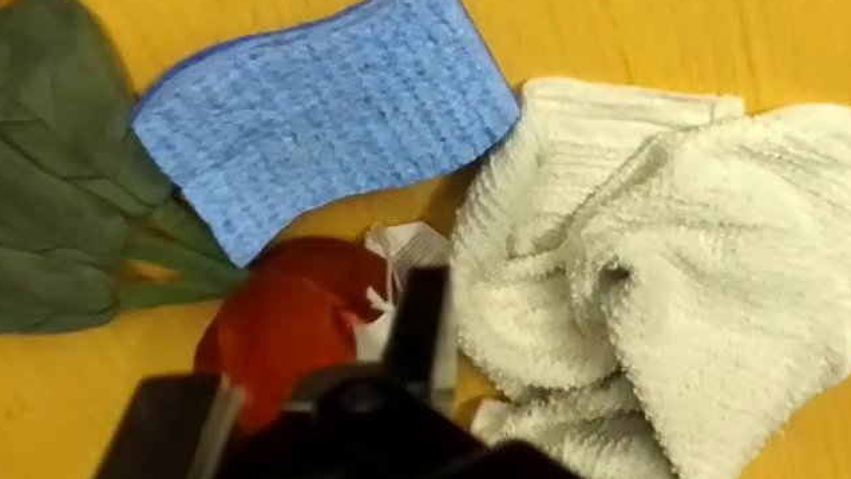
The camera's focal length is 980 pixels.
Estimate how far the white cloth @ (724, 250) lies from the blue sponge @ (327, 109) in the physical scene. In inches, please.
6
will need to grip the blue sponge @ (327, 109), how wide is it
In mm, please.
57
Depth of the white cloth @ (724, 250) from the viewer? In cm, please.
35
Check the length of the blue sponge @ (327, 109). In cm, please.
11
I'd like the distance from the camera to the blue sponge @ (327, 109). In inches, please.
12
